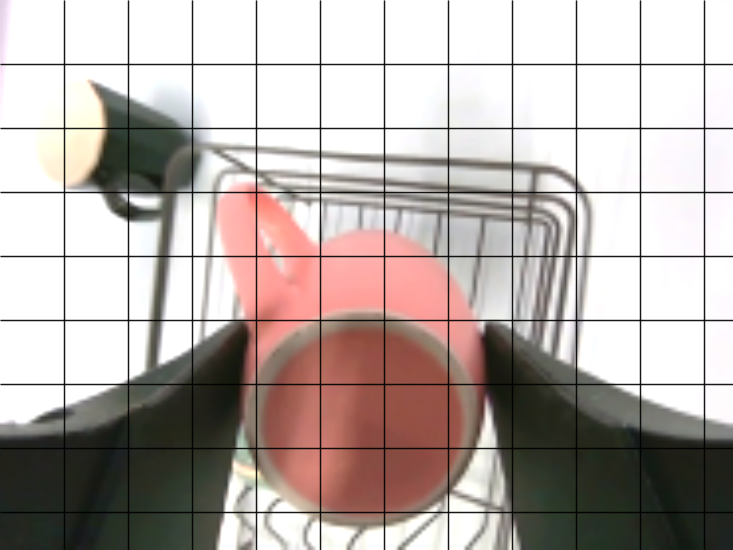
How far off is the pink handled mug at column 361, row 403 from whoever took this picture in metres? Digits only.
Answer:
0.107
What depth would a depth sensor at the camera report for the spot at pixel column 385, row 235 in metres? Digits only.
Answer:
0.157
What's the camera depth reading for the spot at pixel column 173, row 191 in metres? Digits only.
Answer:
0.291
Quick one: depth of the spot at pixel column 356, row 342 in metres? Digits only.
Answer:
0.104
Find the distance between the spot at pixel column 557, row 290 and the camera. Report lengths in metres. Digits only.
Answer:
0.299
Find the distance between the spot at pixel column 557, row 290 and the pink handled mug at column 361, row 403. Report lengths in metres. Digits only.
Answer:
0.231
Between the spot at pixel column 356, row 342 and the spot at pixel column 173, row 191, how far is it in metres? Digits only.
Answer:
0.233
